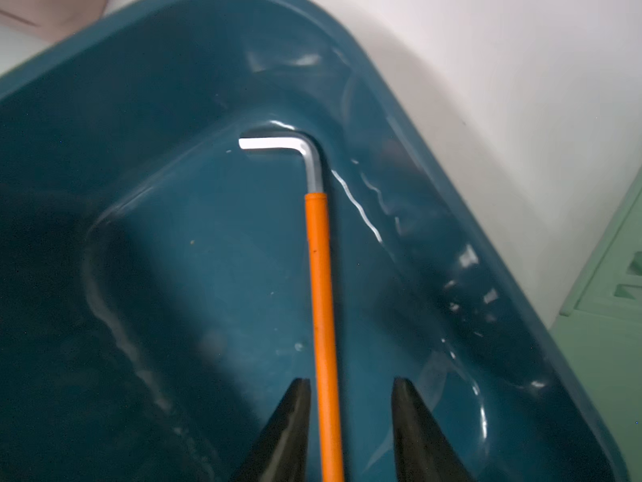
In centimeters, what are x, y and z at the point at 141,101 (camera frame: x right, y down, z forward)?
(-6.9, -5.1, 11.1)

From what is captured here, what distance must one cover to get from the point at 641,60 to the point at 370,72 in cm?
22.0

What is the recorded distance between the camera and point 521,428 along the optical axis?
12.9 cm

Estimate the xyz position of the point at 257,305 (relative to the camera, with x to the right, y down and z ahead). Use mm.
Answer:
(-33, 32, 147)

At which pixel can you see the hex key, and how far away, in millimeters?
[320,291], 138 millimeters

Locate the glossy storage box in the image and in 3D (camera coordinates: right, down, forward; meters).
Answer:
(207, 270), at (-0.058, 0.014, 0.146)

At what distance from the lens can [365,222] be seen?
14.9 cm

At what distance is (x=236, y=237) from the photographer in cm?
14.7

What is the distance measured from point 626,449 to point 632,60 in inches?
8.62

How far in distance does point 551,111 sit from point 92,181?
25.1 cm

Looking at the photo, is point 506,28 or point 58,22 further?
point 506,28

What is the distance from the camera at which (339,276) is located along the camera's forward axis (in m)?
0.15

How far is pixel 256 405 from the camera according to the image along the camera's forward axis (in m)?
0.14

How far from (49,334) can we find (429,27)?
235 millimetres

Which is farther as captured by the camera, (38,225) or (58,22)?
(58,22)

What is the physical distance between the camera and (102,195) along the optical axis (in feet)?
0.42

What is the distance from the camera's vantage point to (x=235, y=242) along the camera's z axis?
0.483 ft

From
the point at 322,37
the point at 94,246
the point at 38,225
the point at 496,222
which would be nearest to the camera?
the point at 322,37

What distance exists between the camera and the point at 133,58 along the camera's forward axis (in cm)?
9.9
